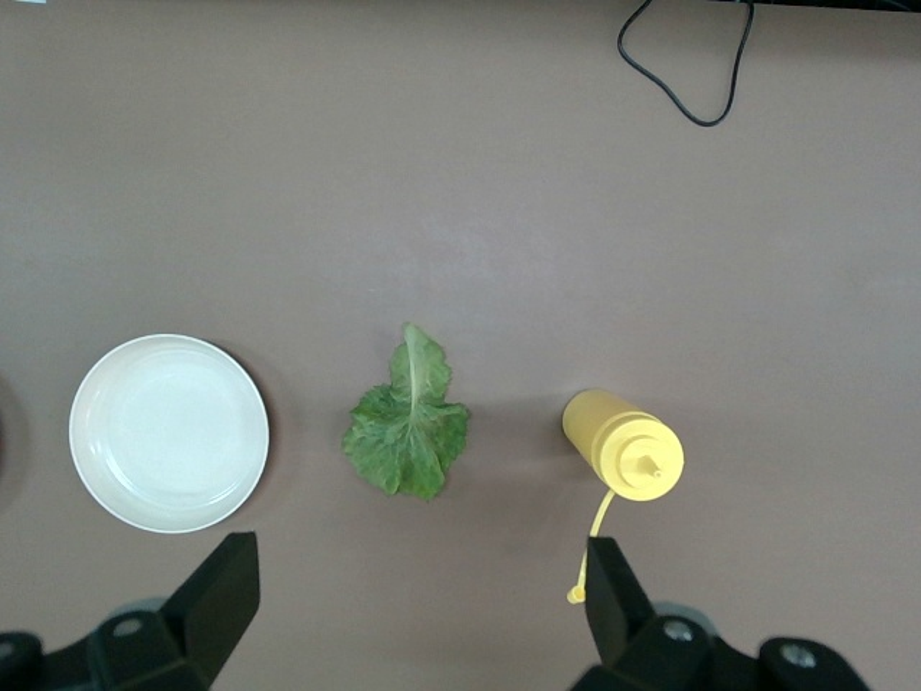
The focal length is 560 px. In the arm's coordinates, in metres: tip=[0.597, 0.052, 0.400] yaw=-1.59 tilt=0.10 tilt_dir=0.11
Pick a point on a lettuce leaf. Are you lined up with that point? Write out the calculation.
Lettuce leaf: at (405, 439)
Going straight down, the gripper lands at: (455, 401)
Offset right in the image: about -0.050 m
Offset up in the image: about -0.035 m
Image right, in the arm's axes = (cos(yaw), sin(yaw)) = (cos(-1.59), sin(-1.59)) = (-0.019, -1.000)
Image up, in the arm's axes = (-sin(yaw), cos(yaw)) = (1.000, -0.019)
Move = offset right * image right + offset up * image up = -0.050 * (-0.019, -1.000) + (-0.035) * (1.000, -0.019) = (-0.034, 0.051) m
New position = tip + move = (0.597, 0.052) + (-0.034, 0.051) = (0.563, 0.103) m
Distance to move = sqrt((-0.034)^2 + 0.051^2) = 0.061 m
Lined up (within 0.02 m)? 0.061 >= 0.02, so no
